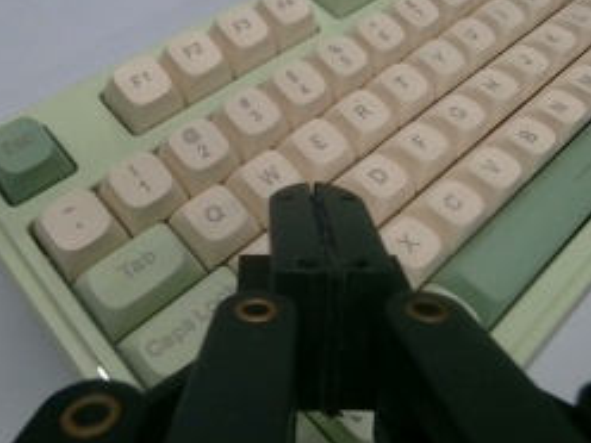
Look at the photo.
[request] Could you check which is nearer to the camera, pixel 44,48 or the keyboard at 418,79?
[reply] The keyboard at 418,79 is closer.
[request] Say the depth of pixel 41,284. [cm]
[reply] 12.1 cm or so.
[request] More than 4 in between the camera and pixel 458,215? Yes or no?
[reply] Yes.
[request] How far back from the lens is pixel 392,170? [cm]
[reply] I'd estimate 14.6 cm.
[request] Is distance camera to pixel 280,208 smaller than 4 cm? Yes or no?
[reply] No.
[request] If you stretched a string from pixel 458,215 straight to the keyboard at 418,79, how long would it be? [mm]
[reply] Roughly 50 mm in a straight line.
